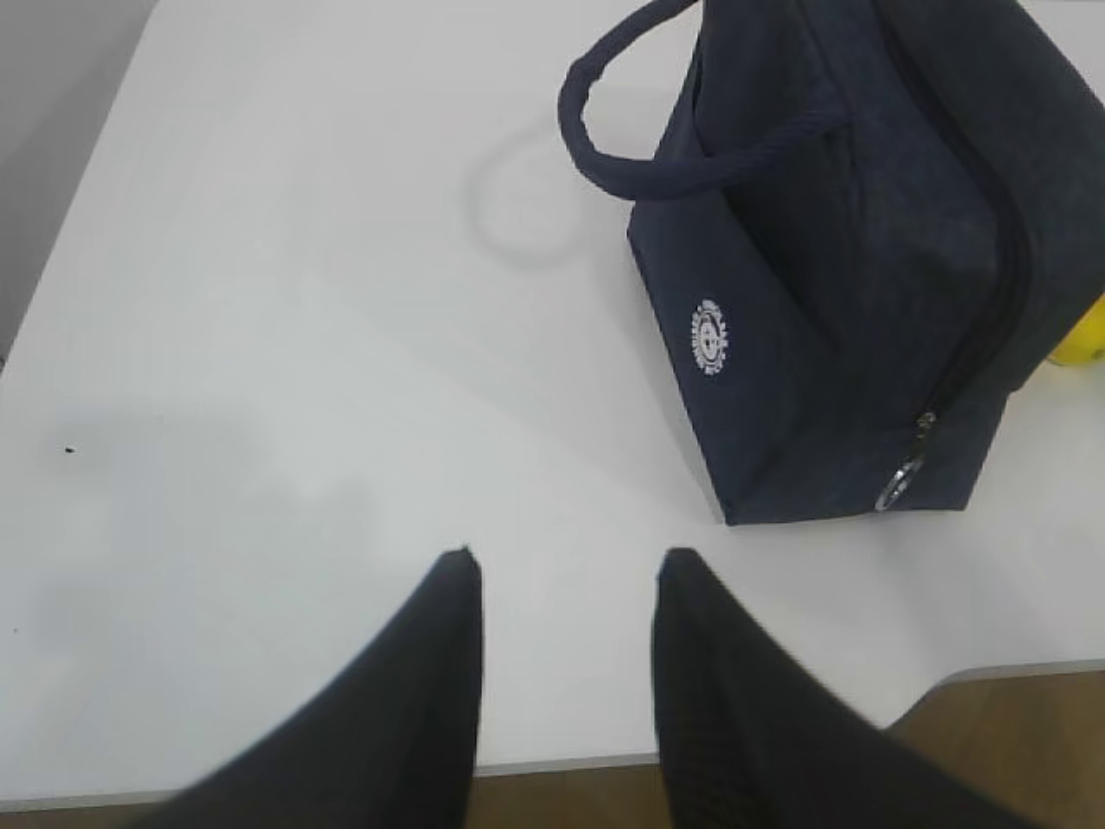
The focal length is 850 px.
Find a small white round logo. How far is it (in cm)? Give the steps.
Position in the image: (708, 323)
Edges: (704, 301), (714, 373)
Apparent size = sqrt((714 - 704)^2 + (373 - 301)^2) = 73 px
Actual size ≈ 3.2 cm
Depth = focal length * actual size / apparent size = 850 * 3.2 / 73 = 37.3 cm
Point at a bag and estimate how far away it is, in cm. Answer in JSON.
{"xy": [869, 220], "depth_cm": 26.5}
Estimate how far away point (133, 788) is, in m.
0.313
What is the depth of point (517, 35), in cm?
63.2
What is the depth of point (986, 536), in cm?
38.7
